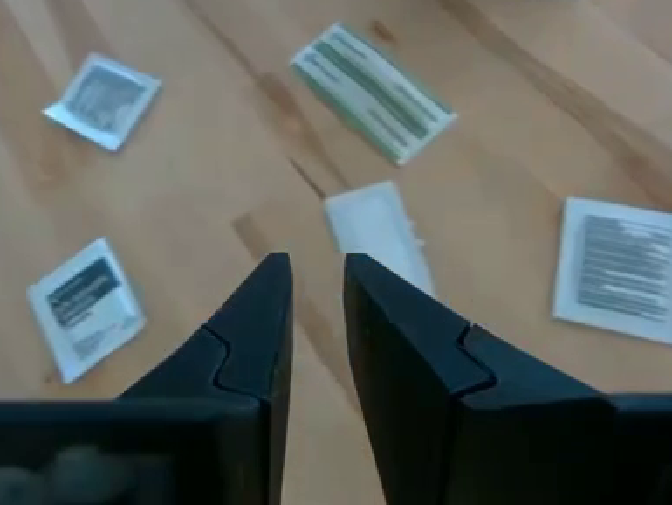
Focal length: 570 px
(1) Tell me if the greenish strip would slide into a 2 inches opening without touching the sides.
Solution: yes
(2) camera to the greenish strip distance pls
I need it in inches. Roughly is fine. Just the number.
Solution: 12
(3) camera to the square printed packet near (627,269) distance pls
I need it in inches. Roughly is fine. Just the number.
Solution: 9
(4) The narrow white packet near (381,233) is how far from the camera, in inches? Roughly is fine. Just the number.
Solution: 11
